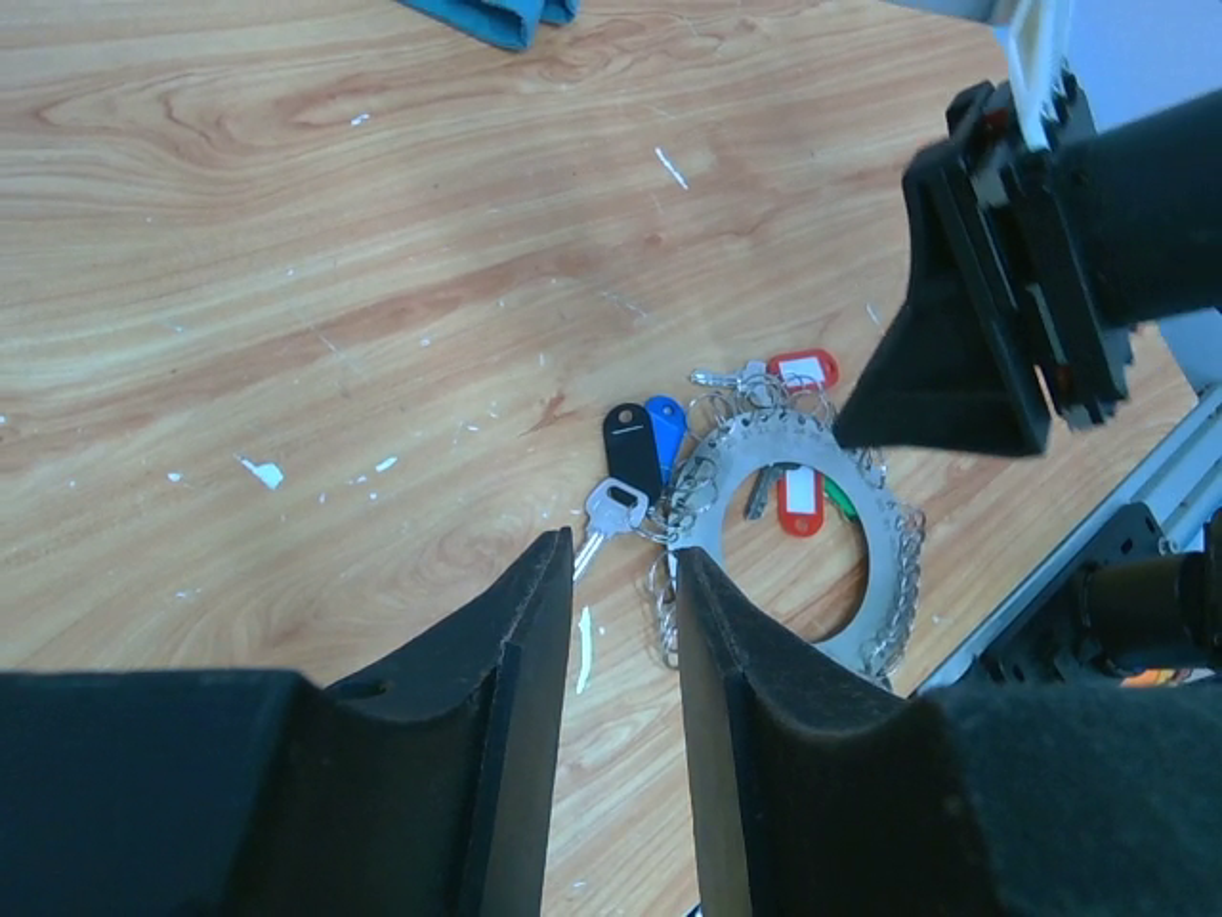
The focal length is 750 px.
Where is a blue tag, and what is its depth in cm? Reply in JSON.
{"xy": [669, 415], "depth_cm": 34.4}
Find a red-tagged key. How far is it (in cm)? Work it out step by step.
Position in the image: (799, 507)
Edge pixels: (801, 467), (801, 535)
Span in the image = 535 - 467 = 68 px
Actual span ≈ 3.3 cm
Distance = focal length × actual span / span in the image = 750 × 3.3 / 68 = 36.4 cm
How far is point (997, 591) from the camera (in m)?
0.418
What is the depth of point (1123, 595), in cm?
40.8
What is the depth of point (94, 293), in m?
0.253
